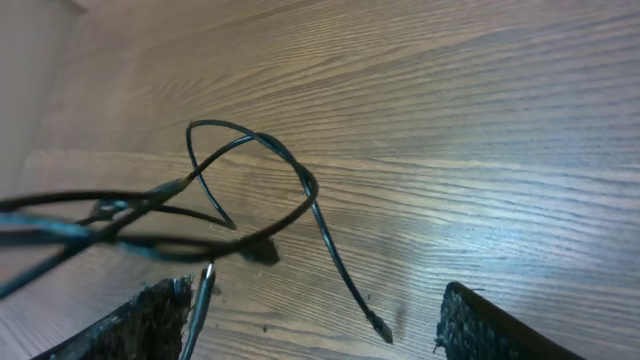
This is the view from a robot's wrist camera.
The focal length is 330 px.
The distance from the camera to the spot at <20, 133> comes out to 78.7 cm.
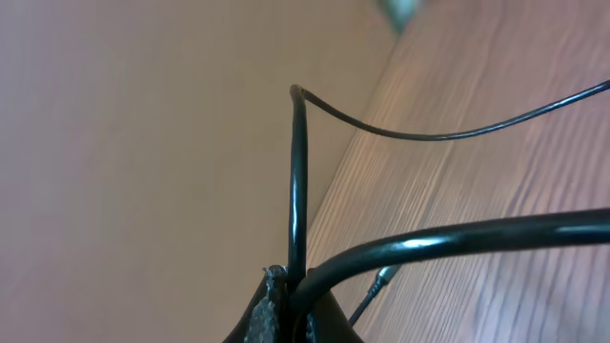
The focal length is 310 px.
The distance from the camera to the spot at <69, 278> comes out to 30.6 cm.
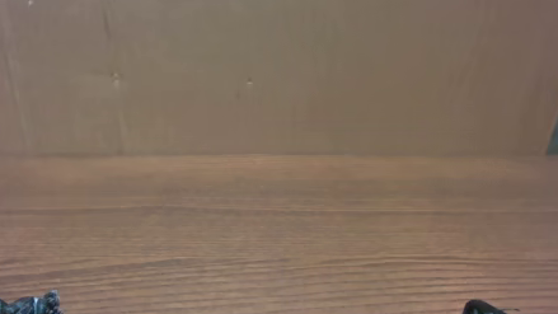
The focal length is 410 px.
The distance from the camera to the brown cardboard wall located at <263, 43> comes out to 57.4 cm.
